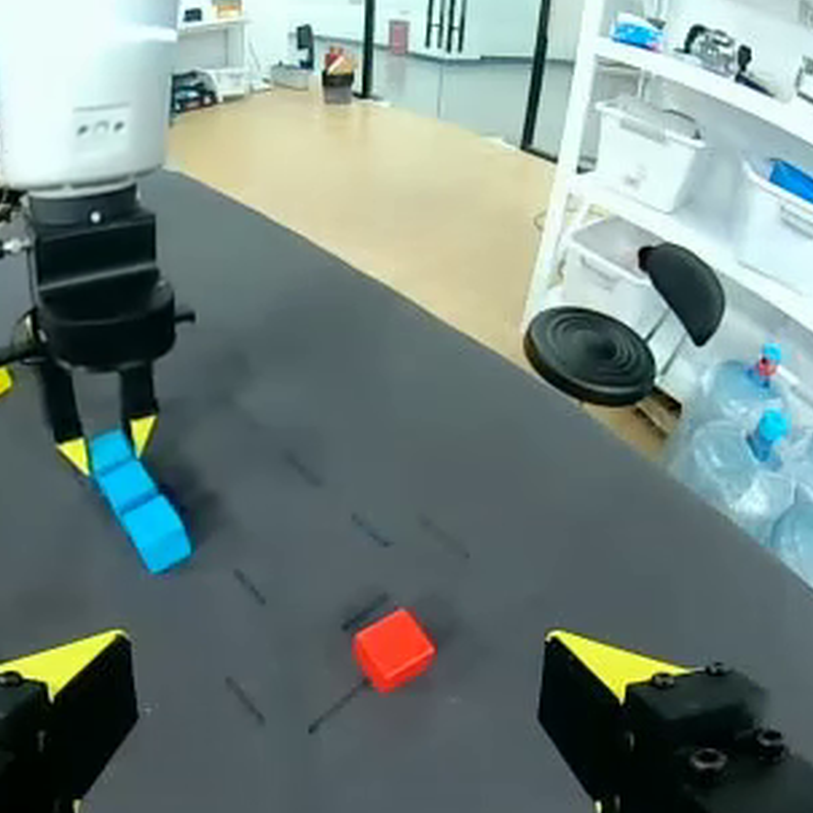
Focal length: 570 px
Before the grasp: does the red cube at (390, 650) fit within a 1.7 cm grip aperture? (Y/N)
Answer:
N.
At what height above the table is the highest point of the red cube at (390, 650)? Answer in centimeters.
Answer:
3.0 cm.
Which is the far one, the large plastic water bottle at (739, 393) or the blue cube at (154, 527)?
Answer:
The large plastic water bottle.
